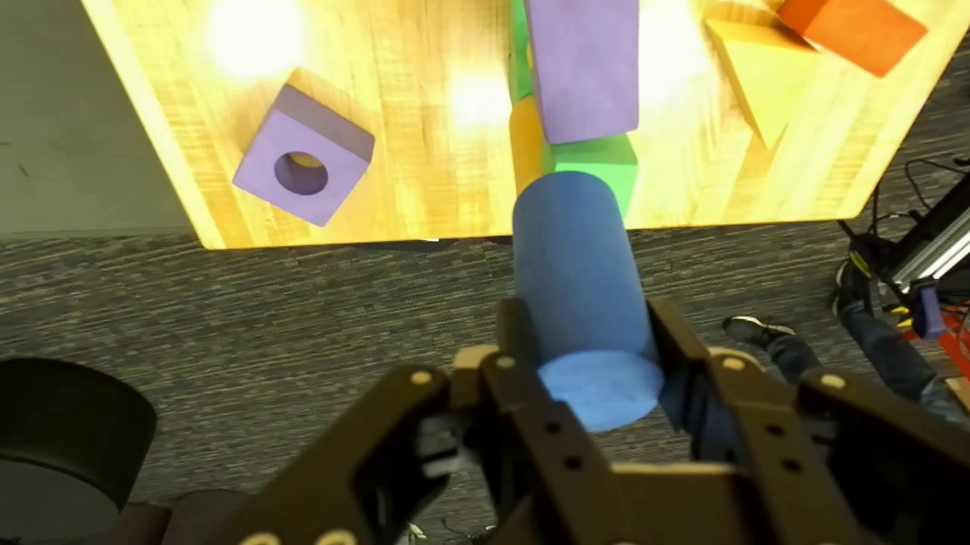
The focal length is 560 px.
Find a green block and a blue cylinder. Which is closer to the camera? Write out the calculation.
Green block: pixel (601, 157), depth ~ 23.5 cm
Blue cylinder: pixel (577, 278), depth ~ 16.1 cm
Depths: 16.1 < 23.5
Answer: blue cylinder
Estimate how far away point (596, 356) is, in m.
0.144
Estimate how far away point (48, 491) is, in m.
2.388
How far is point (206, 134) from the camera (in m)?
0.431
